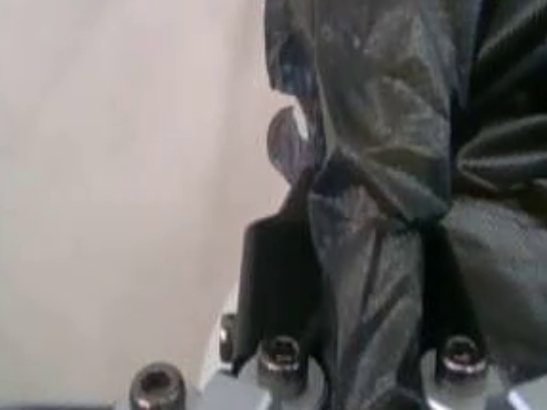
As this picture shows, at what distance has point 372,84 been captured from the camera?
114 mm

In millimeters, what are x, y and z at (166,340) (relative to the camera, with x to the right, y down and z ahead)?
(-80, 76, 468)

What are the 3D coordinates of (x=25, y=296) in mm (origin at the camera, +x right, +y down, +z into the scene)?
(-166, 46, 417)

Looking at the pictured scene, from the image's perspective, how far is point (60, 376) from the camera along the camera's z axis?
0.454 metres

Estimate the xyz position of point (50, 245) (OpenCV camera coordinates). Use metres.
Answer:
(-0.145, 0.020, 0.405)

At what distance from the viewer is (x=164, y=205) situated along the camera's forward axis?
0.416m

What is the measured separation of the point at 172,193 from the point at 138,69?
71mm

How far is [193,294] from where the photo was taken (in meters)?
0.455

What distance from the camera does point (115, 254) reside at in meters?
0.422

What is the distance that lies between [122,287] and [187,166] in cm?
8.4

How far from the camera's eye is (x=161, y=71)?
0.373 metres

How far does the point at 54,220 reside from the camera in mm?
398

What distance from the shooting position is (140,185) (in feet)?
1.325

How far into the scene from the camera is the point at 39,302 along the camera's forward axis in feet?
1.384
